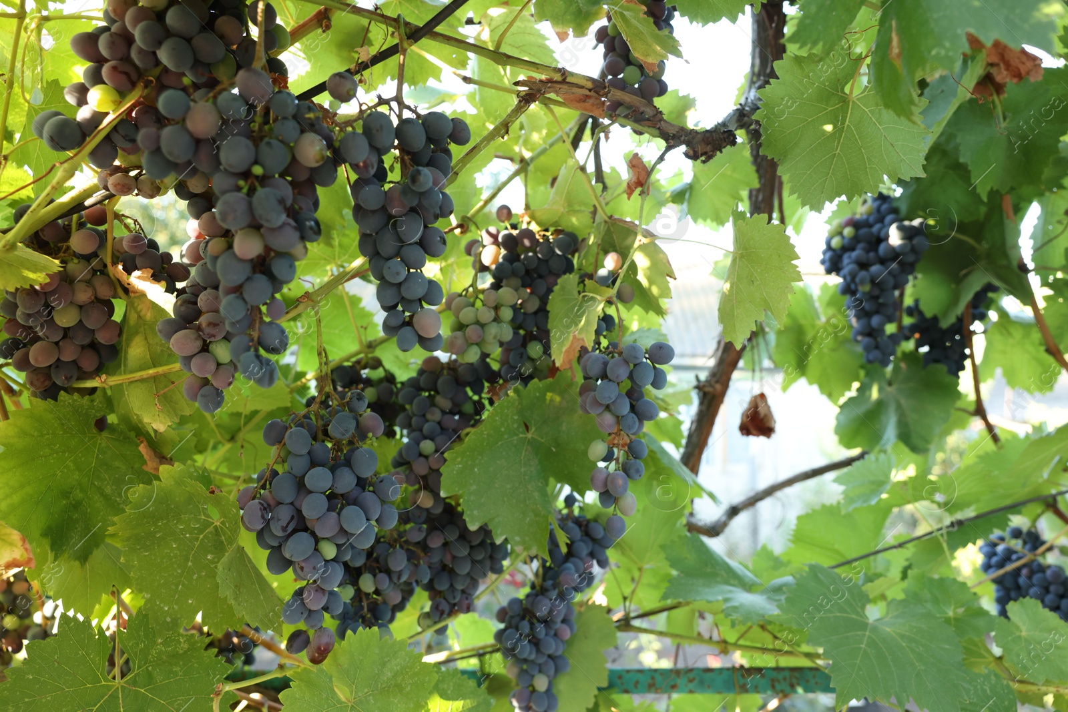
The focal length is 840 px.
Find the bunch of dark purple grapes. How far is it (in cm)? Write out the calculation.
Pixel: (243, 219)
Opposite edges: (218, 408), (259, 71)
Size in pixels = sqrt((259 - 218)^2 + (408 - 71)^2) = 339 px
True size ≈ 18.0 cm
Depth = focal length * true size / size in pixels = 840 * 18.0 / 339 = 44.6 cm
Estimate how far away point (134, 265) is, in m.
0.58
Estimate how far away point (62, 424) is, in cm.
60.5
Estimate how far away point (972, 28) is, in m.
0.49
